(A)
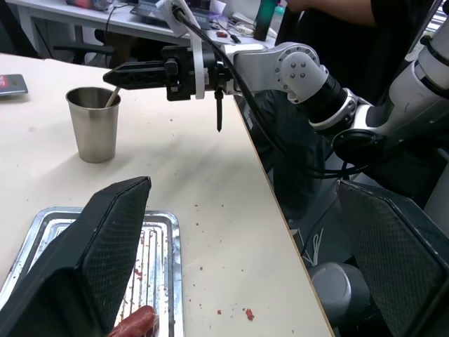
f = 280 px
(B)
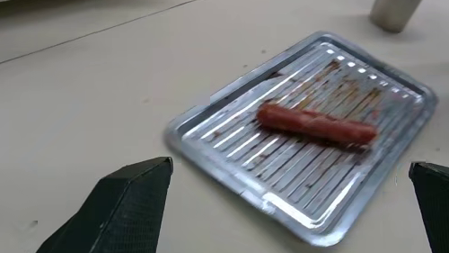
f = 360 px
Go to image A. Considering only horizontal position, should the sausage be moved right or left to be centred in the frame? Right
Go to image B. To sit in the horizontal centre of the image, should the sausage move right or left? Left
